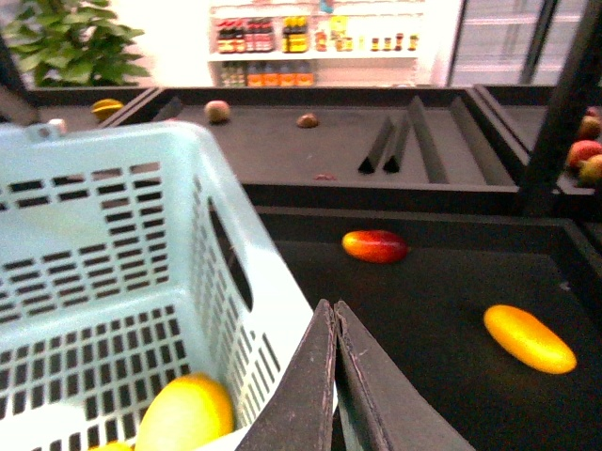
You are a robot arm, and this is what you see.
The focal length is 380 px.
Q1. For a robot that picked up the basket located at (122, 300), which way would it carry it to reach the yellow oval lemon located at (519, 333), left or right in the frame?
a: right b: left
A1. a

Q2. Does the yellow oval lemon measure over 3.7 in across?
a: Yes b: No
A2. b

